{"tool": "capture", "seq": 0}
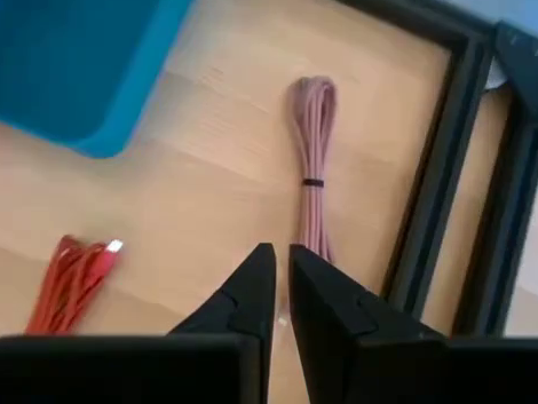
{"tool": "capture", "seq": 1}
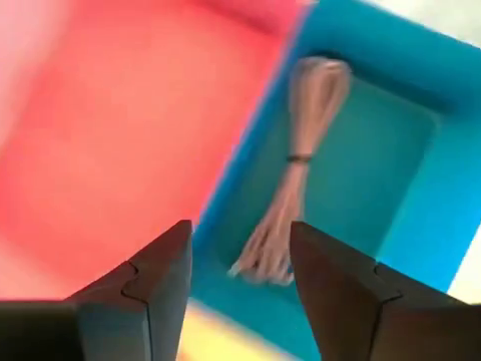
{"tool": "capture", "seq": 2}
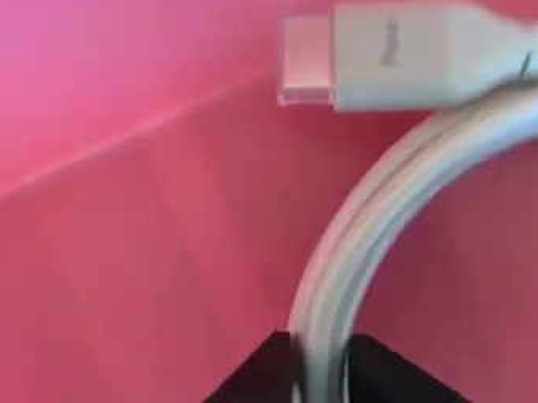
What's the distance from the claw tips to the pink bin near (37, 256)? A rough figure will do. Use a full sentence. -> Measured from the fingertips, the pink bin near (37, 256) is 7 cm away.
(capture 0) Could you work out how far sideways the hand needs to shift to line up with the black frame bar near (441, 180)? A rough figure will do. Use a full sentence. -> Measured left/right from the fingertips, the black frame bar near (441, 180) sits 12 cm to the right.
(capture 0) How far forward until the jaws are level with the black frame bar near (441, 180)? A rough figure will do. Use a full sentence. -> The forward distance from the fingertips along the tool axis to the black frame bar near (441, 180) is 14 cm.
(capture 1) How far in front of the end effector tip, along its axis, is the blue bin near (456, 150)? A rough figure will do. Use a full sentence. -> Ignoring sideways offset, the blue bin near (456, 150) is ahead of the fingertips along the approach axis by 11 cm.
